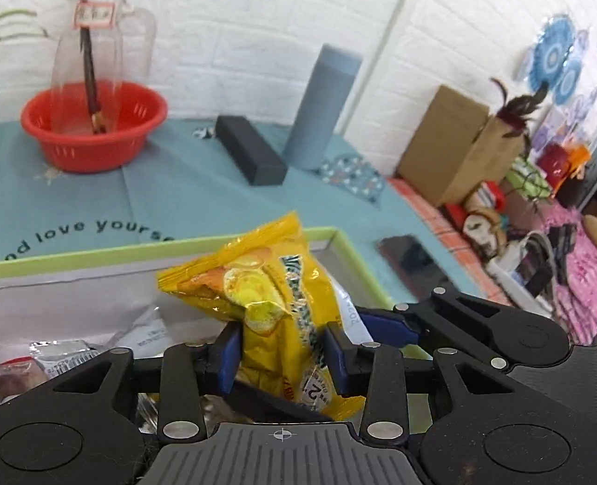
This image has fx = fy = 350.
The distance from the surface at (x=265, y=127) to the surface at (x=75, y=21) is 363 mm.
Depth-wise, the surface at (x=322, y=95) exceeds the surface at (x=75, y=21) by 184 mm.
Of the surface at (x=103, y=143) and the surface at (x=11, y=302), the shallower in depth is the surface at (x=11, y=302).
